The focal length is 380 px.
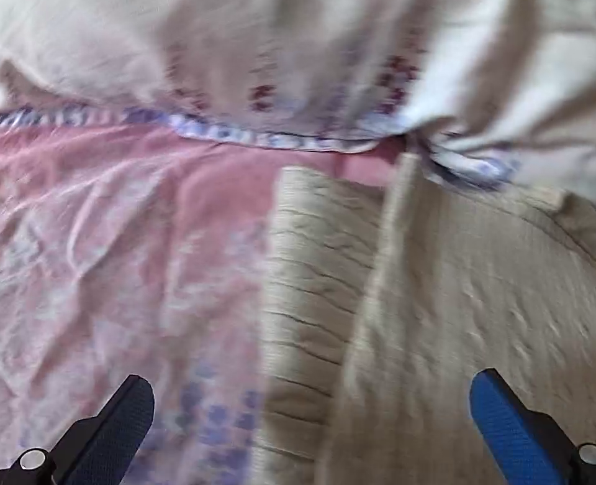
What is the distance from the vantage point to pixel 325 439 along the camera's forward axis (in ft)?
0.40

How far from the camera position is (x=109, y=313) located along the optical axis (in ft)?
0.47

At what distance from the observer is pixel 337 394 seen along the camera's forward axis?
0.13 m

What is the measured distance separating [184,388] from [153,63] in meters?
0.14

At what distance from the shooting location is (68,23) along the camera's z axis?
0.13 m

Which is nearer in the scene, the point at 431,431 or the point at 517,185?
the point at 431,431

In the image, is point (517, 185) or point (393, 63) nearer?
point (393, 63)

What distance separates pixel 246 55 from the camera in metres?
0.16

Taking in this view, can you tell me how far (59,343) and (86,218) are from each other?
0.06 meters

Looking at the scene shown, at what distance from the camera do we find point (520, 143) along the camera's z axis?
0.602 feet

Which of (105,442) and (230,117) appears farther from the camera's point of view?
(230,117)

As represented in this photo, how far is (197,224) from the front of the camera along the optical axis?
0.584 ft

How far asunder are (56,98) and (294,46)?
14.3cm

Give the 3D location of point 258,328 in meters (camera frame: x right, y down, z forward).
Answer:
(-0.016, 0.035, 0.155)

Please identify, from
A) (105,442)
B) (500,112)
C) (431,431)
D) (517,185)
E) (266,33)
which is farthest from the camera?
(517,185)

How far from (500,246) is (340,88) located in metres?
0.12

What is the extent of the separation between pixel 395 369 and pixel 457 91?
130 millimetres

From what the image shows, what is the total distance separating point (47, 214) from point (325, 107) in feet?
0.50

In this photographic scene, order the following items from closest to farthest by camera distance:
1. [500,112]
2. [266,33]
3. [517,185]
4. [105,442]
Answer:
[105,442]
[266,33]
[500,112]
[517,185]

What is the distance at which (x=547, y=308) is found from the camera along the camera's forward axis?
0.549ft

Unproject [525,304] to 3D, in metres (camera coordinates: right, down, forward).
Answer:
(0.113, 0.030, 0.165)

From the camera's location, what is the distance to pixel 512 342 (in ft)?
0.50

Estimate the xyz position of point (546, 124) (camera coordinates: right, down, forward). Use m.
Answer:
(0.132, -0.066, 0.169)
